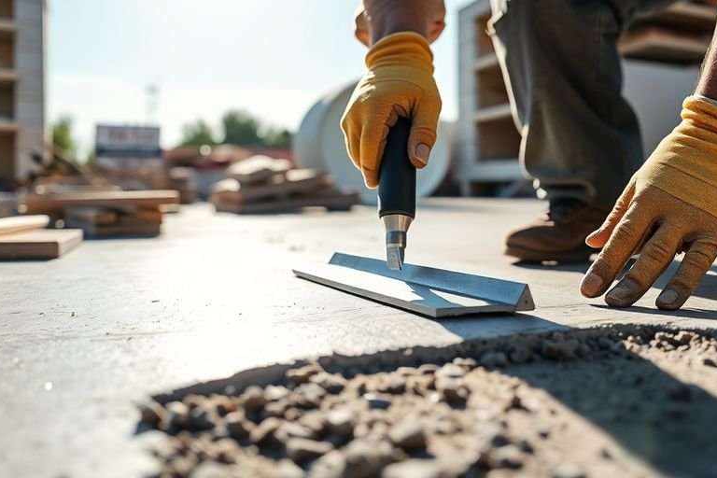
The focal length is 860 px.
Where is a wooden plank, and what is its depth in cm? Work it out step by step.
Position in the image: (99, 201)
Endpoints: (24, 203), (179, 197)
Span in pixels = sqrt((179 - 24)^2 + (203 - 197)^2) = 155 px
Real span: about 40.3 cm
Depth = focal length * real span / span in pixels = 860 * 40.3 / 155 = 223.6 cm
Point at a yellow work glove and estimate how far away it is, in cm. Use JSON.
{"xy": [679, 205], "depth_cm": 87.9}
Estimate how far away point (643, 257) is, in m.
0.89
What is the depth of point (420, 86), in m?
0.98
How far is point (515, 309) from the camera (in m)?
0.85
